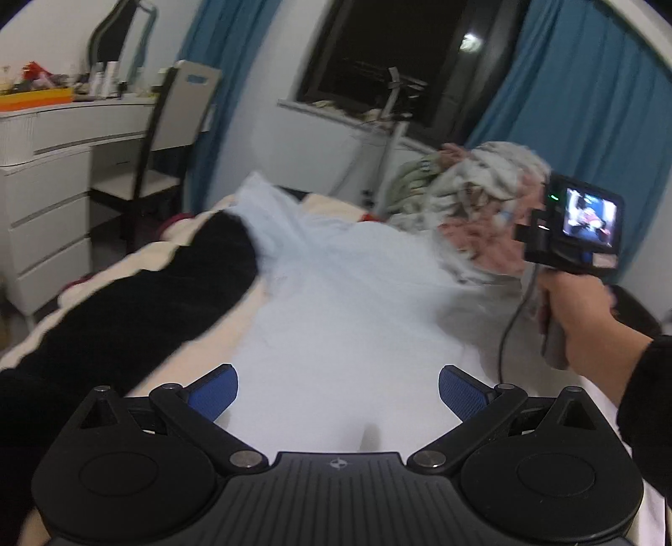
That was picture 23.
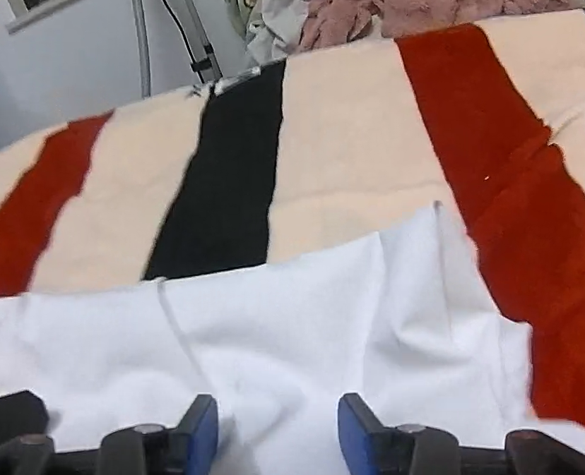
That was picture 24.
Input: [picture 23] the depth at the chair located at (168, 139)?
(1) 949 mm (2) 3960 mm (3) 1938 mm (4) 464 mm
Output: (1) 949 mm
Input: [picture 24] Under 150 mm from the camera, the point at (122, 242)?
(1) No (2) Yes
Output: (1) No
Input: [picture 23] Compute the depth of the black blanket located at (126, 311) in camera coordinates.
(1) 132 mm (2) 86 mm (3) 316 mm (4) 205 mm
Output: (4) 205 mm
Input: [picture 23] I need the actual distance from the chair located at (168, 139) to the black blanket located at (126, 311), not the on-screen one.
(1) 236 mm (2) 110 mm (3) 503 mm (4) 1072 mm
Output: (4) 1072 mm
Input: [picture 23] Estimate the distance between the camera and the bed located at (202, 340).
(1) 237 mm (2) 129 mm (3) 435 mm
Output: (1) 237 mm
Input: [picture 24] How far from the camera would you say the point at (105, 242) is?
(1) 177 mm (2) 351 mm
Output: (2) 351 mm
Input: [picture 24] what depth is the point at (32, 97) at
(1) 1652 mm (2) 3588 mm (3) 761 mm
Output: (1) 1652 mm
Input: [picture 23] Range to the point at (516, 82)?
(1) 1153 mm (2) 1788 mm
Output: (1) 1153 mm
